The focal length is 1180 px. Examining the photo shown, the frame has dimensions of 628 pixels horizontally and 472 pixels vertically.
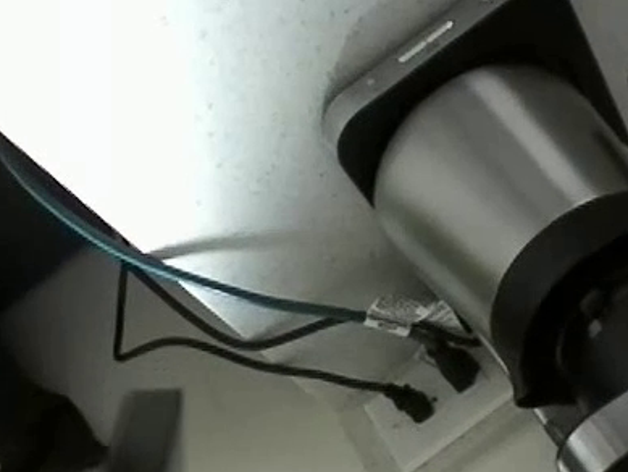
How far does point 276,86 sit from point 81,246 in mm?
556

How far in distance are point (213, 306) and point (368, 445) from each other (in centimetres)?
19.2

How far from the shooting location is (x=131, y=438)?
0.456ft

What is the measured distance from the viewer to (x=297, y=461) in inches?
38.06

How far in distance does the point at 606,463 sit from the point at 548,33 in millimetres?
316

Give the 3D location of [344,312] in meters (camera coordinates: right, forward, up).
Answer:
(0.021, 0.833, -0.054)

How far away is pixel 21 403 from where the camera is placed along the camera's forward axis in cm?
107.2

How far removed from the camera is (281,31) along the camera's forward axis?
0.72 meters

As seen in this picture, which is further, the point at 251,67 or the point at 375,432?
the point at 375,432

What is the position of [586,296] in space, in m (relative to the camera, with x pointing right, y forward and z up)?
(0.142, 0.621, -0.032)

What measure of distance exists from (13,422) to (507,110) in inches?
22.28

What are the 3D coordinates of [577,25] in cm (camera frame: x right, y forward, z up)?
(16.3, 75.1, 13.0)

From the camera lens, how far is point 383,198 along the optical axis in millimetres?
751

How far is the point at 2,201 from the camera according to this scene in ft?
3.79

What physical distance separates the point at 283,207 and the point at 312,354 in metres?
0.13

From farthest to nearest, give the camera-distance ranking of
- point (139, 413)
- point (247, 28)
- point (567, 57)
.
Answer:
point (567, 57) > point (247, 28) > point (139, 413)

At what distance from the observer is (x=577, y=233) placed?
2.082ft

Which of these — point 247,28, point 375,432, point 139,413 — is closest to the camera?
point 139,413

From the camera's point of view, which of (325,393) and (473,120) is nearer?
(473,120)

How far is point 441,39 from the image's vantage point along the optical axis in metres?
0.73

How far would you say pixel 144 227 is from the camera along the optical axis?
30.04 inches

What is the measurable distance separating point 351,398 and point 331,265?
5.59 inches
